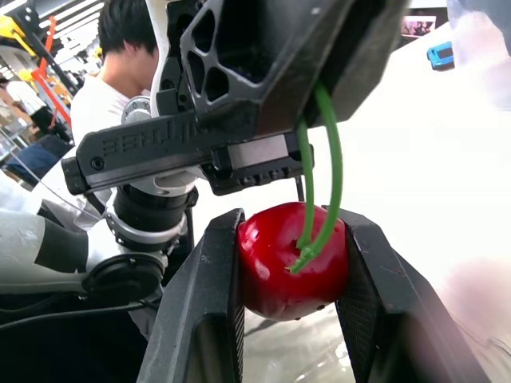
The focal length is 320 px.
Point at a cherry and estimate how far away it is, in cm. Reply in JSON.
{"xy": [291, 259], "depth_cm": 7.0}
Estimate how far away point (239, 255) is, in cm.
7.3
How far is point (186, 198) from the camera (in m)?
0.254
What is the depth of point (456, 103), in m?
0.448
